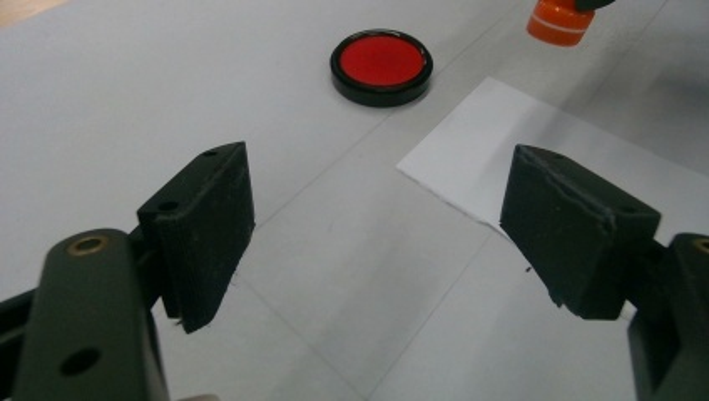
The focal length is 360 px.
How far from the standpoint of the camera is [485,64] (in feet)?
0.855

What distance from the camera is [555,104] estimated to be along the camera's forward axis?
9.34 inches

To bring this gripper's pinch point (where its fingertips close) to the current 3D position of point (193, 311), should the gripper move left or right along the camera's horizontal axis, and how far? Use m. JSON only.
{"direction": "left", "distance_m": 0.037}

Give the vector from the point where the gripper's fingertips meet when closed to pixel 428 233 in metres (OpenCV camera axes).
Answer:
(0.033, 0.021, 0.077)

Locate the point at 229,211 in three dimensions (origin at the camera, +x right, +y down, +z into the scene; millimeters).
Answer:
(-29, 2, 85)

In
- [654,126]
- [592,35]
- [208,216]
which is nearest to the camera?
[208,216]

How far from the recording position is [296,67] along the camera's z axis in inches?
10.23

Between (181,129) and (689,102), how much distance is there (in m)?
0.330

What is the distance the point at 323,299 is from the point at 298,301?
0.45 inches

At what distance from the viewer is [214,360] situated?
0.499ft

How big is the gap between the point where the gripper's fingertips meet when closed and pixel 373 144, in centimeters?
11.5

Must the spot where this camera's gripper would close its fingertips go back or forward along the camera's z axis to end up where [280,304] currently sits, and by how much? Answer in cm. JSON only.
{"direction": "forward", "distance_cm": 5.8}

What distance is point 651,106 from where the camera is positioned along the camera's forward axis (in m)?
0.236

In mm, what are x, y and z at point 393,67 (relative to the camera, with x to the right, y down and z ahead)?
(26, -88, 239)

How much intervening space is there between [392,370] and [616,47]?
0.941 ft

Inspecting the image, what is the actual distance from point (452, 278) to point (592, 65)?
0.668ft

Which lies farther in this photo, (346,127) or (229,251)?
(346,127)

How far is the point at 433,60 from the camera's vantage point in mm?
263

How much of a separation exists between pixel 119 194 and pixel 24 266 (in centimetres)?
5.3

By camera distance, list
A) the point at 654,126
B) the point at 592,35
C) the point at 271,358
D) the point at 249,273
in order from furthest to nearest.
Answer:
the point at 592,35, the point at 654,126, the point at 249,273, the point at 271,358

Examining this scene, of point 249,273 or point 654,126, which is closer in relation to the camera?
point 249,273

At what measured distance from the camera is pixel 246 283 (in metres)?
0.171

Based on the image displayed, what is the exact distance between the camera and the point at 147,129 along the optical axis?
22.6 centimetres

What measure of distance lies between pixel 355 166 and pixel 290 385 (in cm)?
11.7

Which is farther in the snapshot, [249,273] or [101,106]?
[101,106]

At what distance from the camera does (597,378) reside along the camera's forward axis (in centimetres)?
14.7

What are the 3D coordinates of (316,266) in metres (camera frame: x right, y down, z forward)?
(-0.018, 0.032, 0.175)
